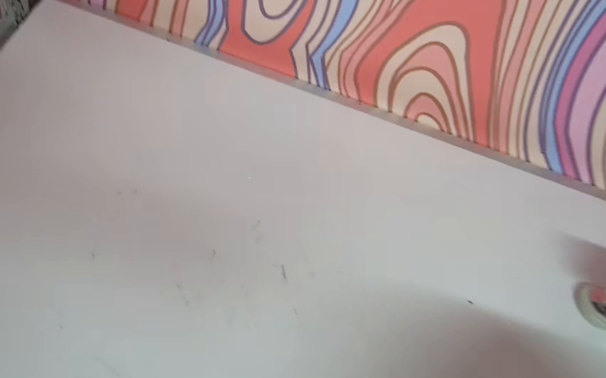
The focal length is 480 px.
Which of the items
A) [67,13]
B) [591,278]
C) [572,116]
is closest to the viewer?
[67,13]

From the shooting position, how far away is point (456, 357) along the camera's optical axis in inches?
16.28

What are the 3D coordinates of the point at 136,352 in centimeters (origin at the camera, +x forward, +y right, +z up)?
(32.1, -11.7, -10.5)

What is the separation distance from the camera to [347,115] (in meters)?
0.528

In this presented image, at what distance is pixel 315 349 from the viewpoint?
1.220 feet

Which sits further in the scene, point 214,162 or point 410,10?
point 410,10

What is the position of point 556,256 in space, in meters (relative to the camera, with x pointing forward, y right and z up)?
(0.518, 0.242, -0.059)

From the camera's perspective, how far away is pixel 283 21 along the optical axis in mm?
497

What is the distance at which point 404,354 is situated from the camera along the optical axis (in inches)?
15.63

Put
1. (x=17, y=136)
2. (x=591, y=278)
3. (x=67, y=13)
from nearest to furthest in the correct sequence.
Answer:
(x=17, y=136)
(x=67, y=13)
(x=591, y=278)

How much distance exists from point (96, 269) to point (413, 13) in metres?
0.369

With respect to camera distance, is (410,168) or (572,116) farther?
(572,116)

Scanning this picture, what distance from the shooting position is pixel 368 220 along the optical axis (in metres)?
0.458

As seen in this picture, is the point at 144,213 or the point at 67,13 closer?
the point at 144,213

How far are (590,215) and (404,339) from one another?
292 mm

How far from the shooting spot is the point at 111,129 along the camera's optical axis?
0.410m

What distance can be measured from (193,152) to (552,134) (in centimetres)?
39.8

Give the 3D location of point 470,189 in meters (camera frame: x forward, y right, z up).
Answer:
(0.530, 0.168, 0.002)

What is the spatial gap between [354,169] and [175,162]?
17.9 centimetres

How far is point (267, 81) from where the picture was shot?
515 mm

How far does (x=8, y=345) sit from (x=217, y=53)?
0.350 meters

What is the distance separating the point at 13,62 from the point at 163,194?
0.637 feet

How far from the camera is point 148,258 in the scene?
360 mm
